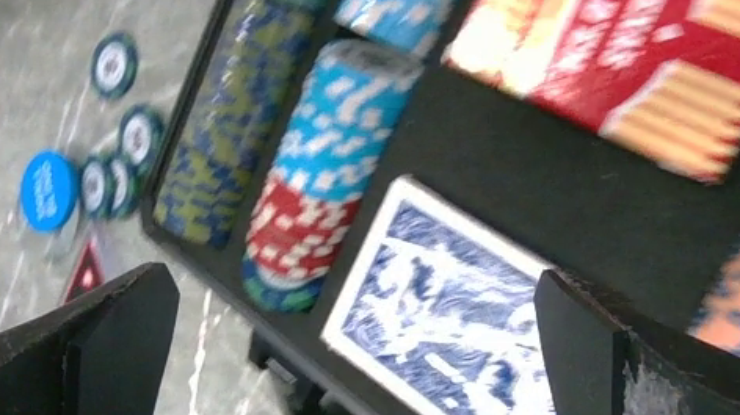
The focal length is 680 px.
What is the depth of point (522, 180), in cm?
21.7
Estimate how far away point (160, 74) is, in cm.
38.6
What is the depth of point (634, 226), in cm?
19.9
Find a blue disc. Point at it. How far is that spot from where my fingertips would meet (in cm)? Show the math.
Where the fingertips would meet: pixel (354, 281), depth ≈ 14.9 cm
Blue disc: pixel (47, 191), depth ≈ 41.1 cm
Forward = object depth - fingertip depth = 41.1 - 14.9 = 26.2 cm
Right of the fingertips ≈ -19.7 cm
Down from the fingertips ≈ -2.1 cm
Distance = √(forward² + right² + down²) = √(26.2² + (-19.7)² + (-2.1)²) = 32.8 cm
